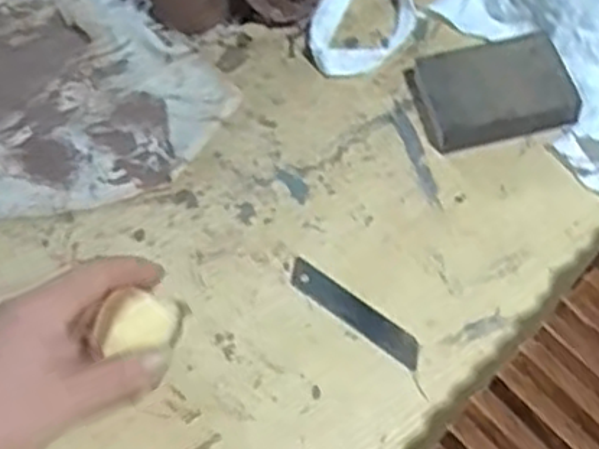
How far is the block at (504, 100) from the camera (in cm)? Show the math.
Edge pixels: (418, 110), (570, 76)
Physical size ≈ 10.8 cm
Apparent size = sqrt((570 - 418)^2 + (110 - 76)^2) = 156 px
Focal length ≈ 900 px
Distance = focal length * physical size / apparent size = 900 * 10.8 / 156 = 62.3 cm
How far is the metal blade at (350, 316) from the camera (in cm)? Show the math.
Edge pixels: (291, 266), (418, 359)
Physical size ≈ 9.5 cm
Apparent size = sqrt((418 - 291)^2 + (359 - 266)^2) = 157 px
Distance = focal length * physical size / apparent size = 900 * 9.5 / 157 = 54.5 cm
